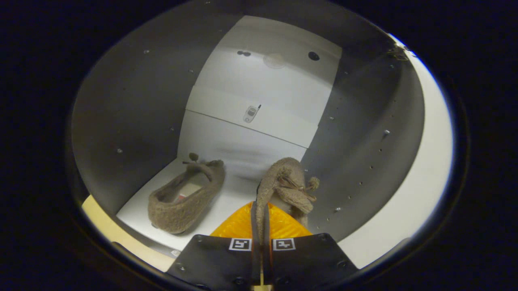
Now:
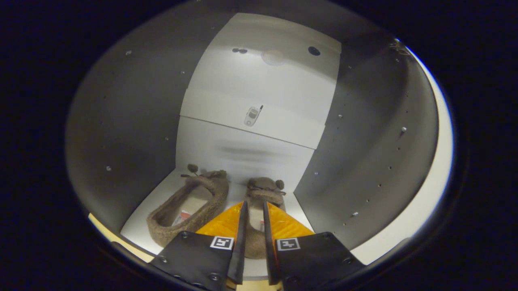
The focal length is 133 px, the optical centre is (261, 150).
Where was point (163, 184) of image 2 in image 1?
[164, 171]
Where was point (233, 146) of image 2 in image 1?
[231, 140]
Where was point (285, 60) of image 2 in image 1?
[286, 63]
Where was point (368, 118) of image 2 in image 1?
[356, 120]
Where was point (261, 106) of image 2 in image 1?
[259, 106]
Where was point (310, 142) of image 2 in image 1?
[303, 141]
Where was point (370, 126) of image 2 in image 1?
[357, 128]
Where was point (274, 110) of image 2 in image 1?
[271, 110]
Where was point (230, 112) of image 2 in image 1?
[231, 109]
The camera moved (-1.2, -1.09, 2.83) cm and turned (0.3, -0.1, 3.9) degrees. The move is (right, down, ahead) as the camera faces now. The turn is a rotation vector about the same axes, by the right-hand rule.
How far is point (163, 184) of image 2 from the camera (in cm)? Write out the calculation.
Match in image 1: (164, 171)
Lens distortion: too large to triangulate
Depth: about 21.0 cm
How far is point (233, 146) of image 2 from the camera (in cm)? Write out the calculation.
Match in image 1: (231, 140)
Lens distortion: small
Corrected for the turn = (231, 140) rotated by (-0.3, 0.1, -3.9) degrees = (231, 143)
Parallax in y = 143 - 146 = -3 px, too small to triangulate
Depth: about 30.5 cm
